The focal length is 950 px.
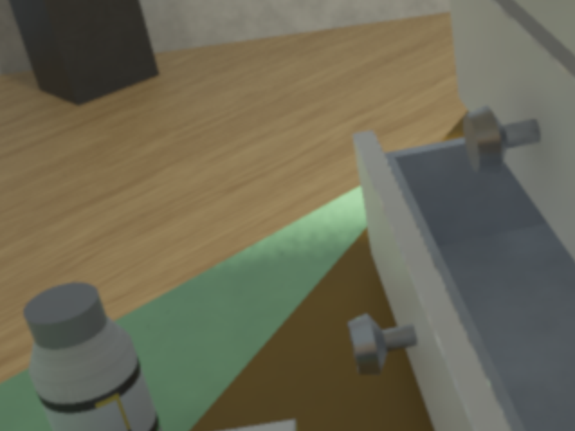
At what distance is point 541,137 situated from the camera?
1.231ft

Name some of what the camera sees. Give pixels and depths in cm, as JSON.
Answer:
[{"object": "bottle", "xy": [87, 379], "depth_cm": 41.2}]

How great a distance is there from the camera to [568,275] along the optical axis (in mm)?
504

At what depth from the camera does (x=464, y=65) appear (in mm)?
494

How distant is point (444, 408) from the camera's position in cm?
37.0

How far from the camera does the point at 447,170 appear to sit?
1.748 feet

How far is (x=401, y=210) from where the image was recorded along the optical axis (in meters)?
0.443

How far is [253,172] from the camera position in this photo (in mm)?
2142

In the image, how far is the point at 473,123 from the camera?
37.1 centimetres
